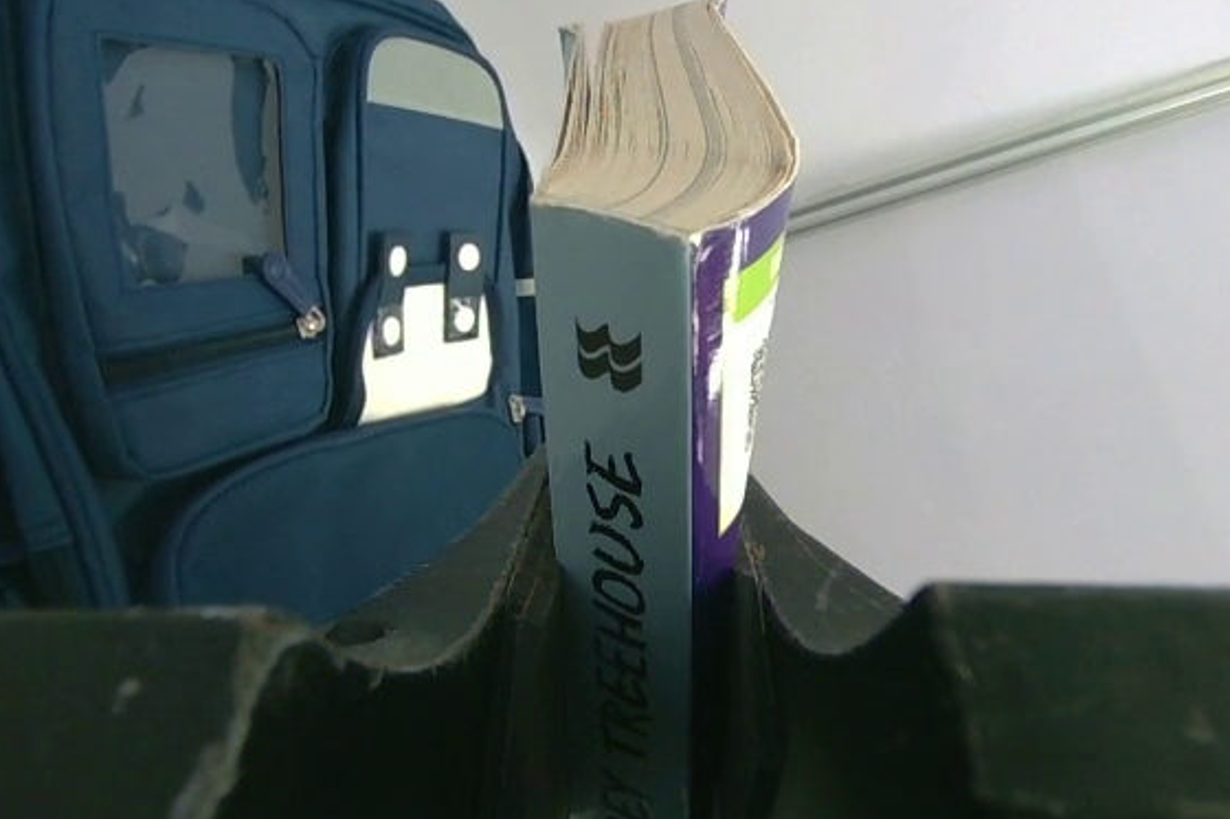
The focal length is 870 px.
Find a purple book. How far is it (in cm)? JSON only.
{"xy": [668, 181], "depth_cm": 8.1}
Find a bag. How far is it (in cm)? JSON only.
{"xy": [249, 376], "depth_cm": 31.8}
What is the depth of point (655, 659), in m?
0.098
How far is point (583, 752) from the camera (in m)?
0.110
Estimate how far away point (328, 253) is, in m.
0.369
